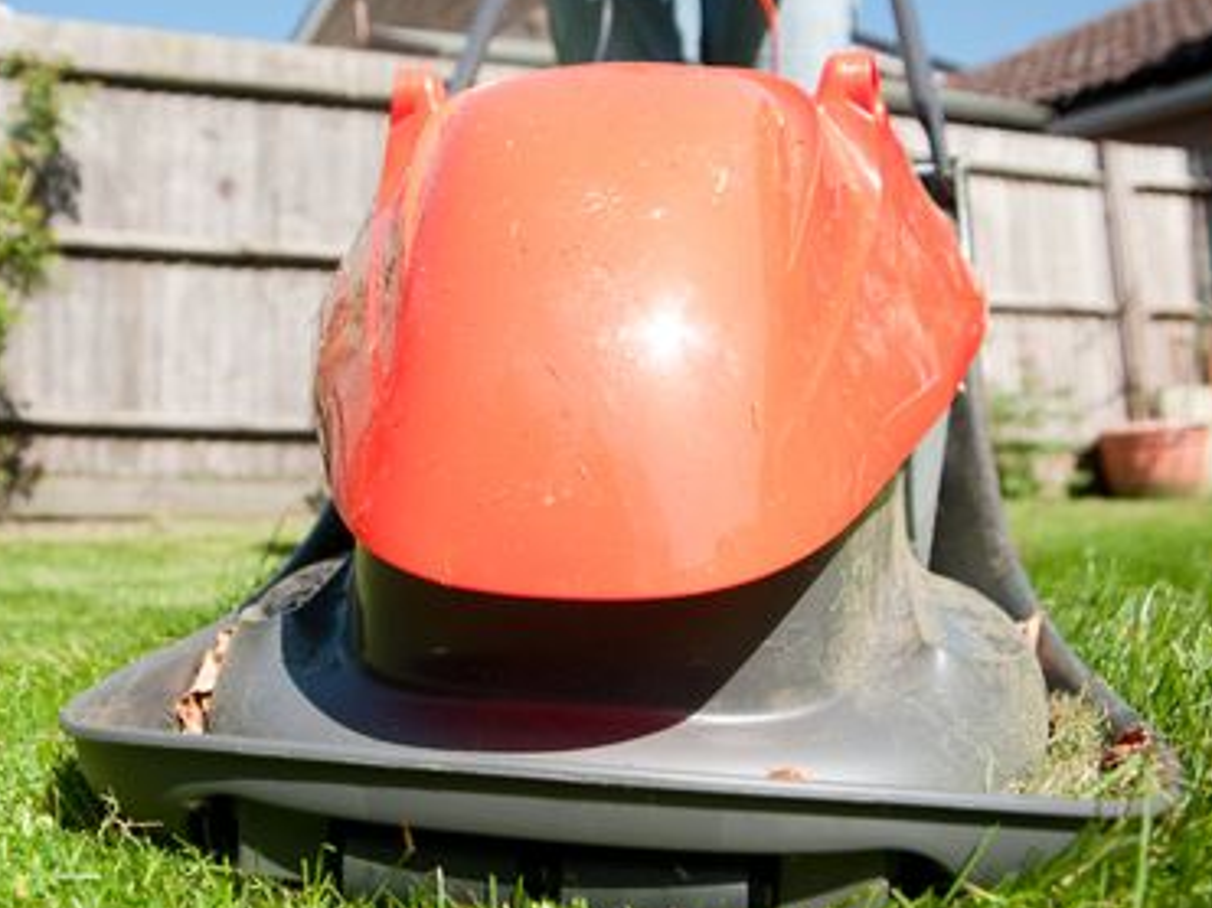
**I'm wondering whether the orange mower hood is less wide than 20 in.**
Yes

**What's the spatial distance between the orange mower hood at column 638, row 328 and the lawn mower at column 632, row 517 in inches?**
roughly 4.1 in

